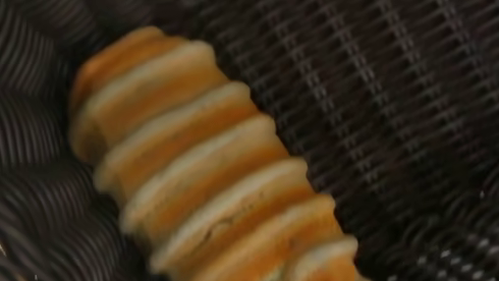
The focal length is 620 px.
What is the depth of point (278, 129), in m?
0.275
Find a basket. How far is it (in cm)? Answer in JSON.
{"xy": [376, 46], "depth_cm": 27.6}
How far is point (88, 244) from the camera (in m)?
0.197
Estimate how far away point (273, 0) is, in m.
0.272
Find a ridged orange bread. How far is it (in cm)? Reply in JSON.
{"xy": [224, 210], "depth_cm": 20.0}
